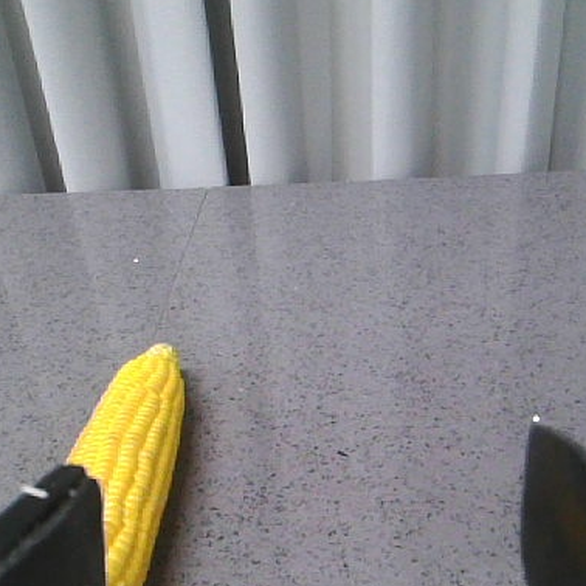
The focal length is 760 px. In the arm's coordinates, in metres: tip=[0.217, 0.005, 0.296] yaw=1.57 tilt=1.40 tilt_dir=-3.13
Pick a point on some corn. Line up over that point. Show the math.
Corn: at (126, 447)
Where the gripper would land: below the image
Error right in the image: about -0.097 m
Error up in the image: about 0.180 m
Image right, in the arm's axes = (cos(yaw), sin(yaw)) = (cos(1.57), sin(1.57)) = (0.001, 1.000)
Image up, in the arm's axes = (-sin(yaw), cos(yaw)) = (-1.000, 0.001)
Move = error right * image right + error up * image up = -0.097 * (0.001, 1.000) + 0.180 * (-1.000, 0.001) = (-0.180, -0.097) m
Goal = tip + move = (0.217, 0.005) + (-0.180, -0.097) = (0.037, -0.092) m
Length of the move = sqrt((-0.180)^2 + (-0.097)^2) = 0.204 m
Lined up already (within 0.02 m)? 0.204 >= 0.02, so no
